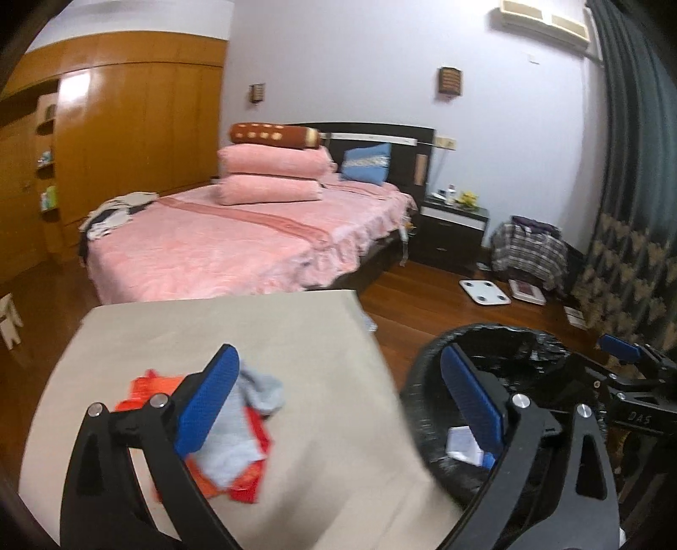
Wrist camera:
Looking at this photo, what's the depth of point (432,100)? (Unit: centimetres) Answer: approximately 167.5 cm
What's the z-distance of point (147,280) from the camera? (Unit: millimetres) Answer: approximately 578 mm
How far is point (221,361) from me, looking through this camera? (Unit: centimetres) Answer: approximately 9.6 cm
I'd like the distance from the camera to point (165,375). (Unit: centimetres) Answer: approximately 28.8 cm
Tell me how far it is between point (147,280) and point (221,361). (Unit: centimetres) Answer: approximately 68.4 cm
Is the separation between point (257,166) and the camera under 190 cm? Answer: yes
